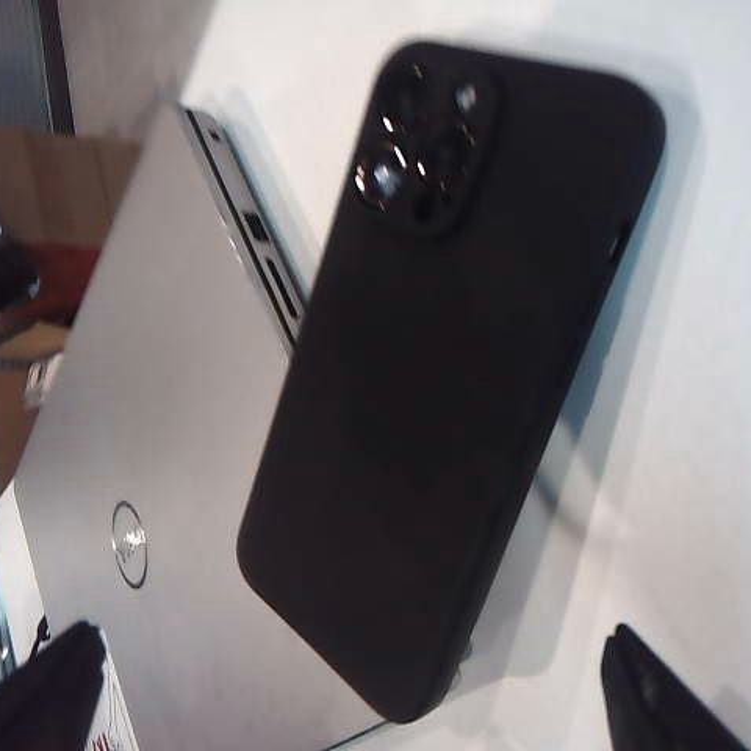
**If I wanted my jaws lined up with the phone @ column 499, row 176, how far would I slide sideways?**
right by 2.4 cm

**How deep is the phone relative to the fingertips, in the gripper's pointing direction?**
10.0 cm

**my fingertips and the laptop: how far apart?**
25.0 cm

